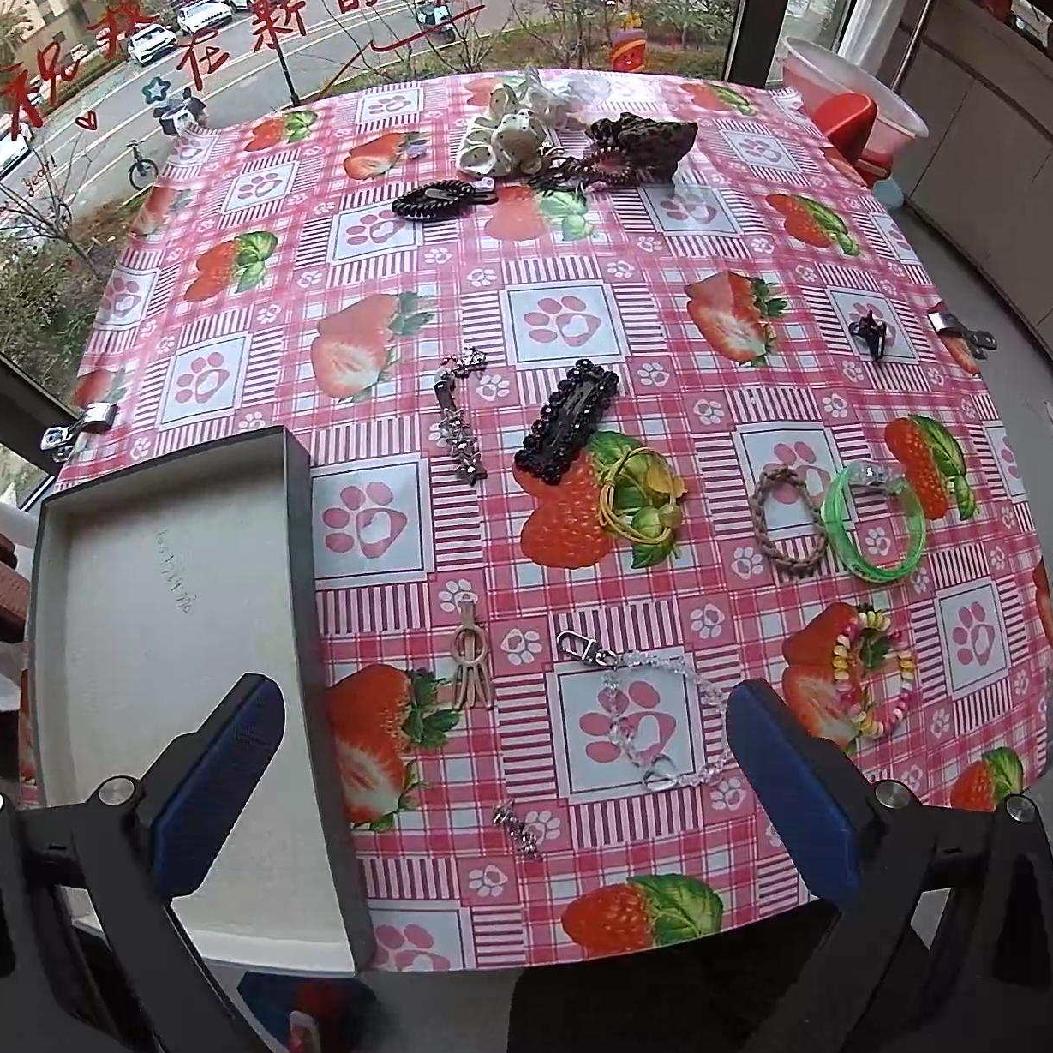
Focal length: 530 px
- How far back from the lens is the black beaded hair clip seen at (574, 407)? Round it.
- The black beaded hair clip seen at (574, 407) sits about 30 cm away.
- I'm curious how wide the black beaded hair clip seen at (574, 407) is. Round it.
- I'd estimate 3 cm.
